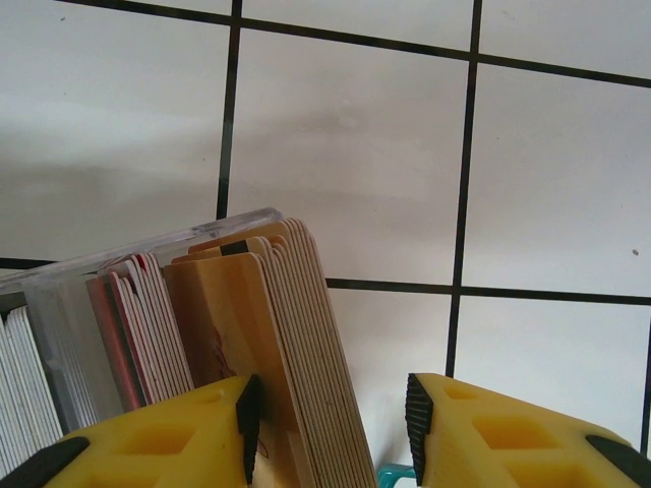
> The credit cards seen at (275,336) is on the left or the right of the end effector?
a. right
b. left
b
